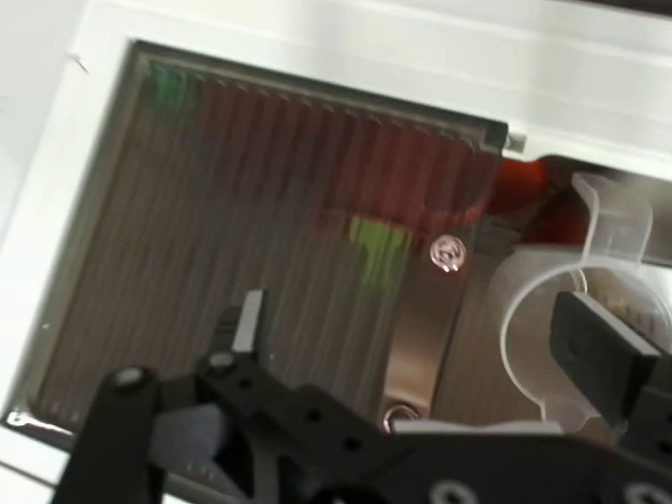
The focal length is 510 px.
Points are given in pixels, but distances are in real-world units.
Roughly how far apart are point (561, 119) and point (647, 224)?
79 millimetres

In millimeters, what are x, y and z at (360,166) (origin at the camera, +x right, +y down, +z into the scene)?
(11, -41, 244)

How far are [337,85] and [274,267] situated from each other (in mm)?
91

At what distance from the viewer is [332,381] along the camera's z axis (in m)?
0.234

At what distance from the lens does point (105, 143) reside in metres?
0.252

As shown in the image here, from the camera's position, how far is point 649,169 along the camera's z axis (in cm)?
22.6

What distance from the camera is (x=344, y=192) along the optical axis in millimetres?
245

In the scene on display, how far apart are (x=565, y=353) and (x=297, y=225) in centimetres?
13.3

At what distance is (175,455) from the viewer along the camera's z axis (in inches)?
4.35

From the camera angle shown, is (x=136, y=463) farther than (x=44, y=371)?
No

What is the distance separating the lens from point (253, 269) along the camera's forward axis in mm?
247

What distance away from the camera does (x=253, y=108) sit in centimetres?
25.2

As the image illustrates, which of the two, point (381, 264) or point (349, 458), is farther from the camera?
point (381, 264)

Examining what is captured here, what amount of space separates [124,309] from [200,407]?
0.162m

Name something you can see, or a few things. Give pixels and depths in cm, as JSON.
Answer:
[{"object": "closed door", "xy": [198, 209], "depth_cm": 25.3}]

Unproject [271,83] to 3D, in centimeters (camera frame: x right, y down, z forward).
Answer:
(-3.2, -8.2, 24.9)

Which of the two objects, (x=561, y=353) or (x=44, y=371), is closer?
(x=561, y=353)

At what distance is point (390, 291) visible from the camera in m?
0.235
